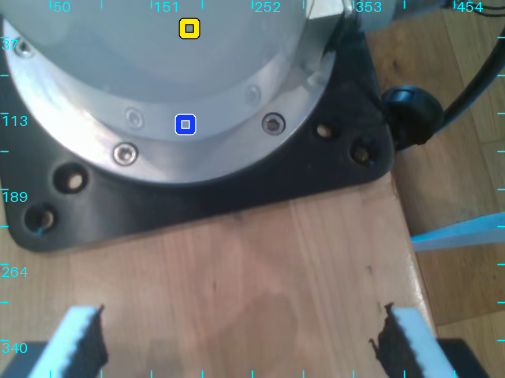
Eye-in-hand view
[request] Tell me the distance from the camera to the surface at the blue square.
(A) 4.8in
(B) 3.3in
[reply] (A)
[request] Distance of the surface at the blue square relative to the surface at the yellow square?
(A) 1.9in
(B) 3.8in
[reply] (A)
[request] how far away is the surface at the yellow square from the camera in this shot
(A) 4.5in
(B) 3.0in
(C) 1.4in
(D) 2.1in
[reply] (B)
